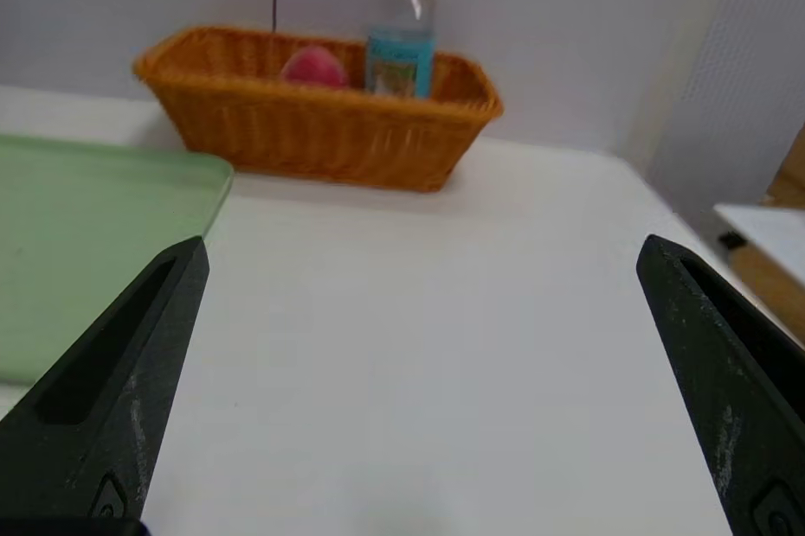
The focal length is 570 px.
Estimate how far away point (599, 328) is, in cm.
33.5
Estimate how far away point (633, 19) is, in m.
0.586
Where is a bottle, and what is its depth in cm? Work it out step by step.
Position in the image: (400, 34)
Endpoints: (370, 27), (434, 31)
Size in the image = sqrt((434 - 370)**2 + (31 - 27)**2) = 64 px
Physical size ~ 6.1 cm
Depth = focal length * physical size / size in the image = 570 * 6.1 / 64 = 54.3 cm
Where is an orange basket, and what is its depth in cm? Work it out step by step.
Position in the image: (300, 130)
Endpoints: (151, 89), (483, 127)
Size in the image = sqrt((483 - 151)**2 + (127 - 89)**2) = 334 px
Physical size ~ 25.4 cm
Depth = focal length * physical size / size in the image = 570 * 25.4 / 334 = 43.3 cm
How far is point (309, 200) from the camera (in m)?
0.436
